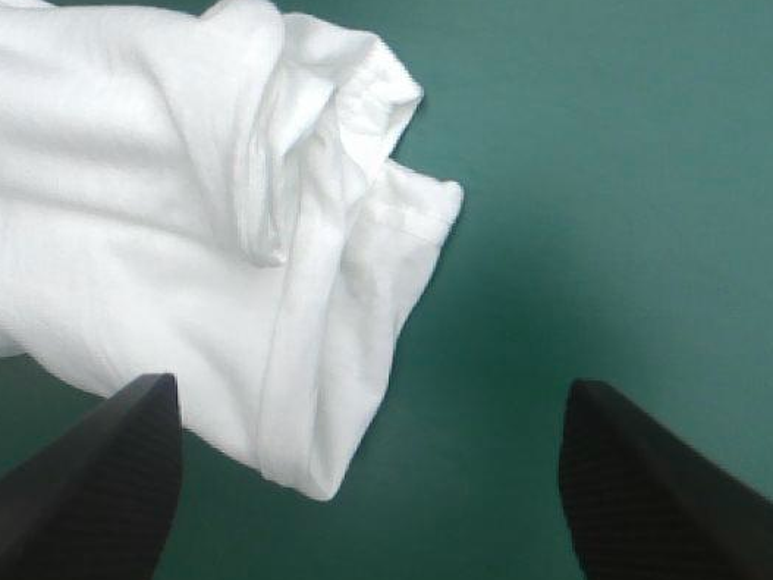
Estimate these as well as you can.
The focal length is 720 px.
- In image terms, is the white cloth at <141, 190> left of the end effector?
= yes
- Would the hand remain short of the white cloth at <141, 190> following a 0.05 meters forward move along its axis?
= yes
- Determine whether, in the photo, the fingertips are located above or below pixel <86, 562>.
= above
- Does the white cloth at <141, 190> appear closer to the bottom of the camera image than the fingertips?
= no
